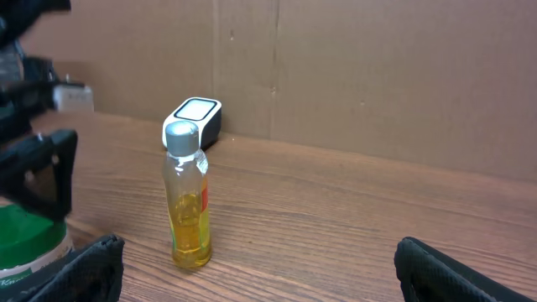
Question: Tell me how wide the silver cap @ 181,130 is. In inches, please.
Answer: 1.2 inches.

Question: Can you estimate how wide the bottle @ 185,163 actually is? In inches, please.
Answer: 1.6 inches.

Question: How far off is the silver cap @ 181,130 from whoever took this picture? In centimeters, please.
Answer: 25.4 centimeters.

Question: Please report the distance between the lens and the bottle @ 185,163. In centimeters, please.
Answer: 26.3 centimeters.

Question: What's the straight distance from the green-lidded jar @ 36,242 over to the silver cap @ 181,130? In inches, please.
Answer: 6.0 inches.

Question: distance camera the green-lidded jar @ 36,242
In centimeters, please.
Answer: 22.8 centimeters.

